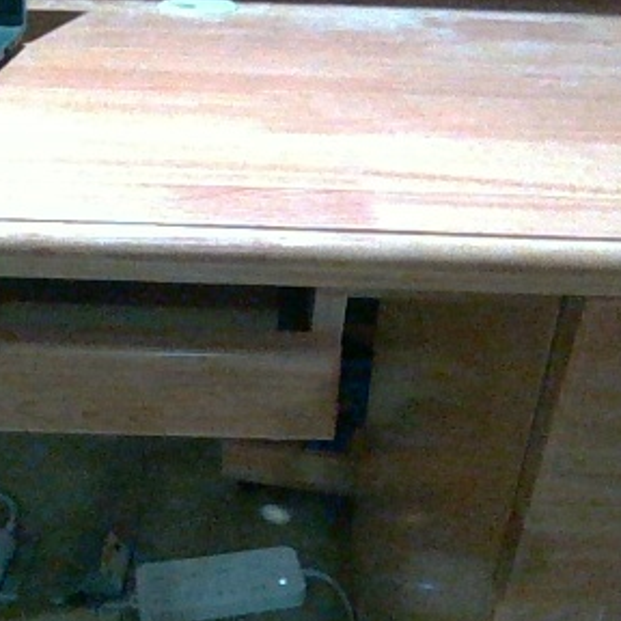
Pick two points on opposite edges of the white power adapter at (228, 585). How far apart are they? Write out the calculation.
Actual size ~ 20.7 cm
Opposite edges: (135, 597), (302, 576)
Size in pixels = sqrt((302 - 135)**2 + (597 - 576)**2) = 168 px
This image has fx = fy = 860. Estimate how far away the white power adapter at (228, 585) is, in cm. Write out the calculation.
Depth = focal length * actual size / size in pixels = 860 * 20.7 / 168 = 106.0 cm
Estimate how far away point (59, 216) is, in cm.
33.9
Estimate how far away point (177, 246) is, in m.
0.326
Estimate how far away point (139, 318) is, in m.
0.353
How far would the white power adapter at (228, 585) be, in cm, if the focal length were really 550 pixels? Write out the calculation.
Depth = focal length * actual size / size in pixels = 550 * 20.7 / 168 = 67.8 cm
